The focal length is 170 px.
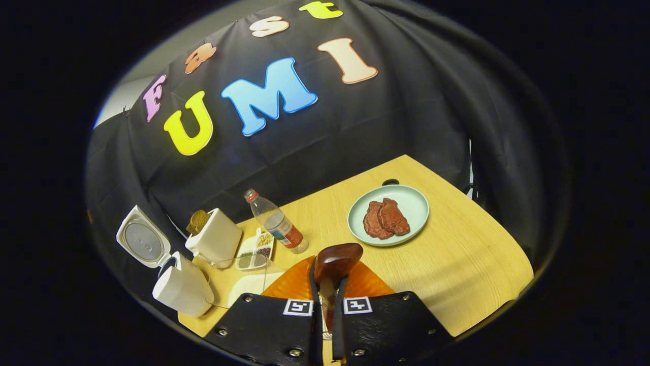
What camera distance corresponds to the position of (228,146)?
0.62 m

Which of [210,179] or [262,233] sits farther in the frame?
[210,179]

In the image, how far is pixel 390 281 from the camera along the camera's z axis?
23.7 centimetres

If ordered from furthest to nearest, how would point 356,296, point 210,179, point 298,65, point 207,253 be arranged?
point 210,179 → point 298,65 → point 207,253 → point 356,296

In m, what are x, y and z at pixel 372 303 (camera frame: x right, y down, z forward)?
(0.024, 0.070, 0.062)

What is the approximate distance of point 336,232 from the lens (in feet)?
1.36

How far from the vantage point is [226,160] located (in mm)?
642

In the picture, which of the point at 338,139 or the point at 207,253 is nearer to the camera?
the point at 207,253

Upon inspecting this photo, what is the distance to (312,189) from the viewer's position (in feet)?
2.43

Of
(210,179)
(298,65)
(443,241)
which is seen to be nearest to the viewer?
(443,241)

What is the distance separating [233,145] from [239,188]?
0.23 meters

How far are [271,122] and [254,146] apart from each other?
14.0cm

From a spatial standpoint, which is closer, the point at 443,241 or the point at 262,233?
the point at 443,241

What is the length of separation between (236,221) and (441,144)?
1.11 metres

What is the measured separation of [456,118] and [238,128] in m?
0.95

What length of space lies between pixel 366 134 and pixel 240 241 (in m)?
0.71

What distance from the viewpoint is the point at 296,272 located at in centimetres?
10.4

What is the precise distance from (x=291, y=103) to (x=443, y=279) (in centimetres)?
76.6

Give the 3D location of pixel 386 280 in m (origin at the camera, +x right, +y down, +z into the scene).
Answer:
(0.111, 0.200, 0.243)

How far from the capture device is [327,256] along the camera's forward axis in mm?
89

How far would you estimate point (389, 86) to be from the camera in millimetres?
530

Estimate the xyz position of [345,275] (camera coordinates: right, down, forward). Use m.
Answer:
(0.012, 0.069, 0.095)

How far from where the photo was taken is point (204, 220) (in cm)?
45.9
